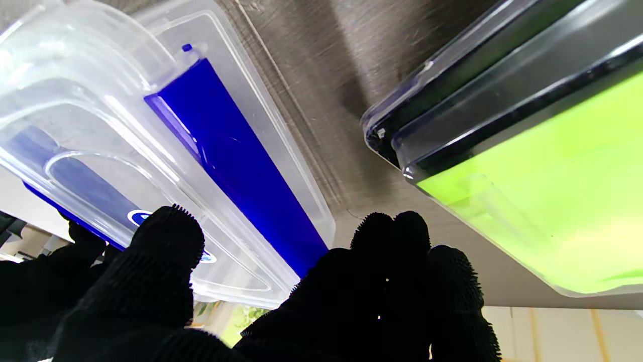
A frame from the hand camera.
the spot at pixel (553, 261) or the spot at pixel (474, 310) farther away: The spot at pixel (553, 261)
the spot at pixel (464, 307) camera distance: 0.095 m
depth of the spot at pixel (481, 342): 0.090 m
the spot at pixel (292, 95) depth from viewpoint: 0.153 m
distance the spot at pixel (318, 60) to the spot at pixel (255, 32): 0.032 m
d(the spot at pixel (292, 95), the spot at pixel (464, 307)): 0.128 m
the spot at pixel (318, 60) z-depth: 0.132 m
the spot at pixel (255, 32) camera range: 0.128 m
